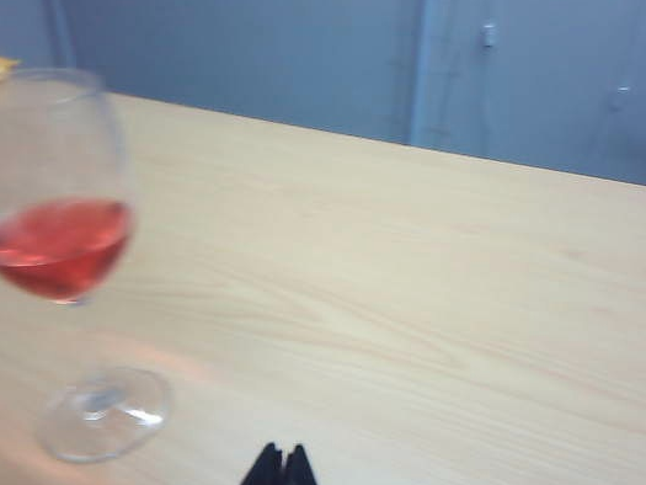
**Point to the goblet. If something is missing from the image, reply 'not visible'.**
x=59, y=260

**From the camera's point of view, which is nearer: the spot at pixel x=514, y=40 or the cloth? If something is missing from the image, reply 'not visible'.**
not visible

